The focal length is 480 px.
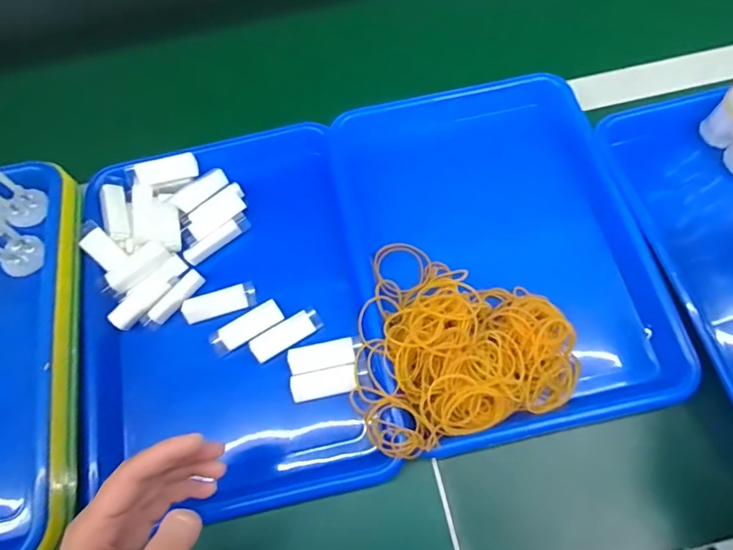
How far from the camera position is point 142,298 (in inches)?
17.06

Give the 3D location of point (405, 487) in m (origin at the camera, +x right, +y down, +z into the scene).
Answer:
(0.034, 0.182, 0.416)

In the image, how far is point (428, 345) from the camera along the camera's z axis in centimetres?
37.8

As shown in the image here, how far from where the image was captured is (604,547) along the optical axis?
43.3cm

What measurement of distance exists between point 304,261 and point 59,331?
0.681 ft

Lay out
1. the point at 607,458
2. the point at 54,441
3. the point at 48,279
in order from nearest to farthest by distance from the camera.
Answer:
1. the point at 54,441
2. the point at 48,279
3. the point at 607,458

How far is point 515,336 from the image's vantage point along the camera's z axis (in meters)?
0.39

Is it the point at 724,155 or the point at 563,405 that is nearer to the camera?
the point at 563,405

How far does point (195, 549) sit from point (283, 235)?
0.27 meters

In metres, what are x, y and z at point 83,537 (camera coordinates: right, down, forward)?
(-0.155, 0.144, 0.265)

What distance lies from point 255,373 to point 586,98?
0.47 meters

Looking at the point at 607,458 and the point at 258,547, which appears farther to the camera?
the point at 607,458

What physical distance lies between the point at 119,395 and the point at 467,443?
29.4 centimetres

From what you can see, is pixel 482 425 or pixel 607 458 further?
pixel 607 458

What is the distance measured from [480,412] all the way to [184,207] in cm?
32.2

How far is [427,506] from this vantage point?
414 millimetres

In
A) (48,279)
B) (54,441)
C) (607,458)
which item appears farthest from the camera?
(607,458)

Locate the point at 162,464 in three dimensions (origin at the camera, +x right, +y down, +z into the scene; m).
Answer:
(-0.118, 0.109, 0.280)

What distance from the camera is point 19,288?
0.45m

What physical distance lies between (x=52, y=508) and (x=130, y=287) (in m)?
0.18

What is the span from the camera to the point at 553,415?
1.262 feet

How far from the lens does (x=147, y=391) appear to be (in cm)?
42.0

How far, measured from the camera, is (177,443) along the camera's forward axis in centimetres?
28.2
